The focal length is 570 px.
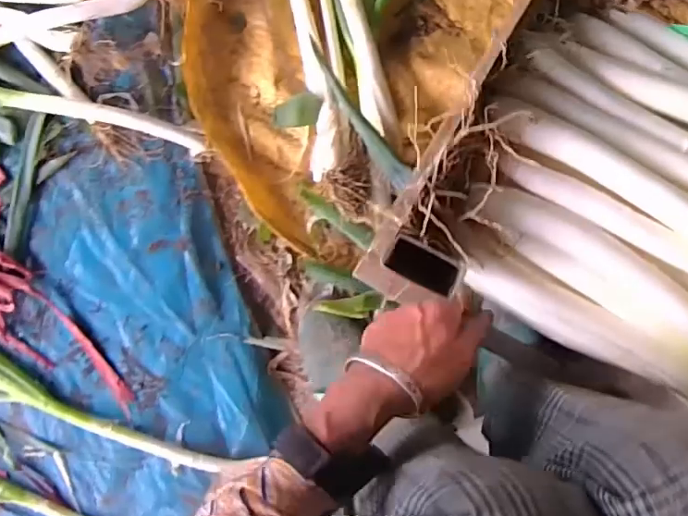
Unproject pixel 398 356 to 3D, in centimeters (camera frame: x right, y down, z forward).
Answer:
(3.4, 6.4, 36.8)

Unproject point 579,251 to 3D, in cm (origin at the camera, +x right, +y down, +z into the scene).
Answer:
(13.8, -0.2, 31.5)

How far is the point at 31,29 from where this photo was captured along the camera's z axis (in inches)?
23.12

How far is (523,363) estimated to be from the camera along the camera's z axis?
1.461 feet

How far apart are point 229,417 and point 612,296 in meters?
0.483

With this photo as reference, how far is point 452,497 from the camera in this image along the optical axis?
0.780ft

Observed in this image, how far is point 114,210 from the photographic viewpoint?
63.5 centimetres

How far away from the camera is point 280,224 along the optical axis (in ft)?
2.087

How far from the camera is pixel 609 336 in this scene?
0.335 m

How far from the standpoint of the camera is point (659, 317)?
31.0 centimetres

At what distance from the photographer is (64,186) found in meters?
0.636

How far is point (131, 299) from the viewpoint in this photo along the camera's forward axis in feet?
2.113

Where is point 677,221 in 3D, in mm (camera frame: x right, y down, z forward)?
(189, -17, 285)
